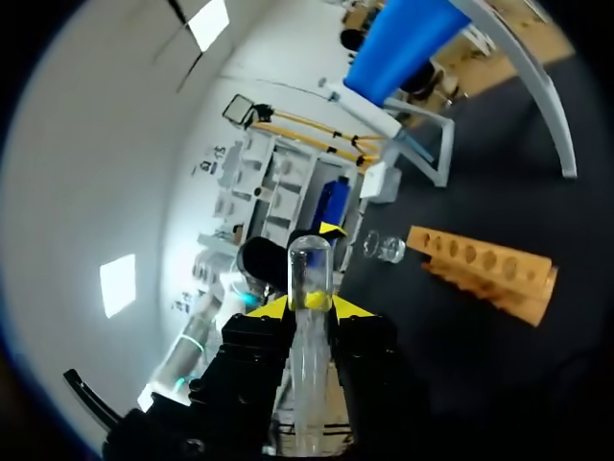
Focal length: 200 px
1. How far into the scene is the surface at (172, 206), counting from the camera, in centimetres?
~220.9 cm
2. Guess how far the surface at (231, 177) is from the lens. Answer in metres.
~2.239 m
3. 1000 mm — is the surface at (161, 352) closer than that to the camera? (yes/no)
no
